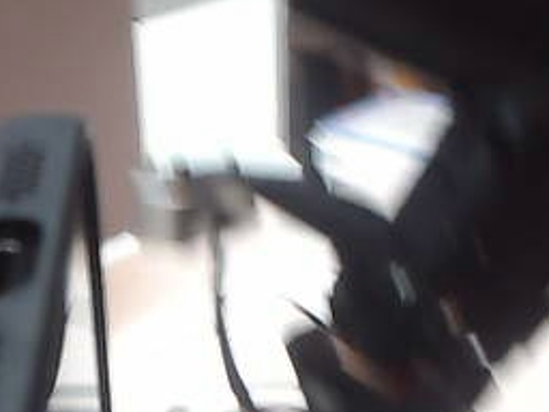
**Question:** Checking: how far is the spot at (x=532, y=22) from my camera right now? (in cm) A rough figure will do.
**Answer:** 27 centimetres from the camera.

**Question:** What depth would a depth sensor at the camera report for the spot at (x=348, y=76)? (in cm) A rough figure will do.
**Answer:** I'd estimate 112 centimetres.

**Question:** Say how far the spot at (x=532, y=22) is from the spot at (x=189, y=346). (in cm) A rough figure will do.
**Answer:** They're about 59 centimetres apart.

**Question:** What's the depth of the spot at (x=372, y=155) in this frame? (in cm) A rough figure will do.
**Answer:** The depth is 92 centimetres.

